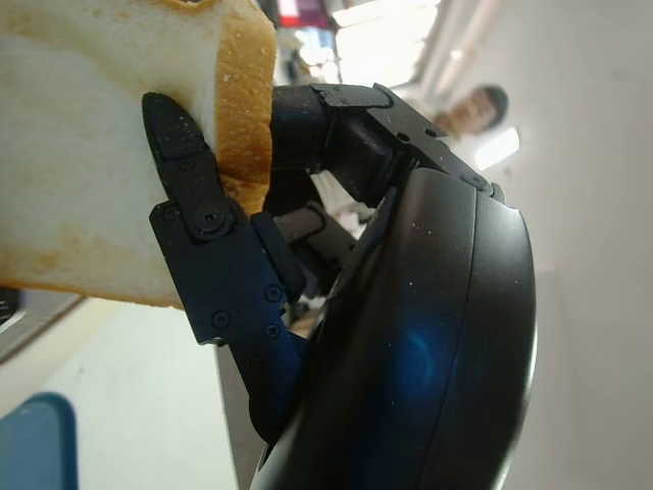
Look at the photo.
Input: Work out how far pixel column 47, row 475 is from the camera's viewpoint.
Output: 24.2 cm
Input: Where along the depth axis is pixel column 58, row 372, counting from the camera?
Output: 27.7 cm
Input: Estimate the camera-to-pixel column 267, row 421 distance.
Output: 6.4 cm
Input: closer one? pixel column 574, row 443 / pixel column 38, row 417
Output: pixel column 38, row 417
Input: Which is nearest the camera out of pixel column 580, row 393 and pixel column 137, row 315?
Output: pixel column 137, row 315
